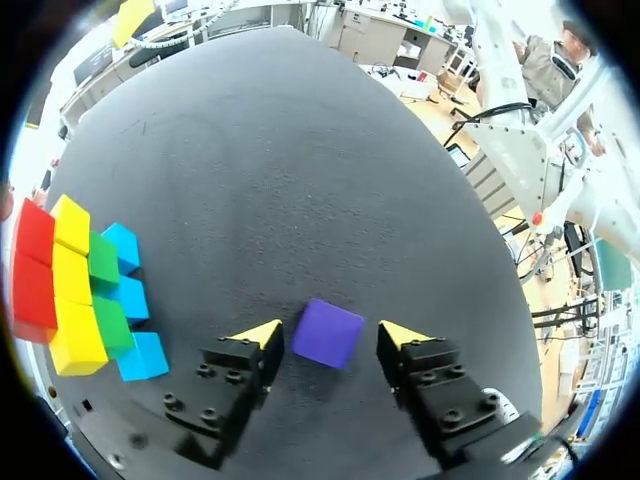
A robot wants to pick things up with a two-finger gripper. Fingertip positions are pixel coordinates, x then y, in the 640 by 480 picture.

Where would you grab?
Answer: [[282, 313], [362, 346]]

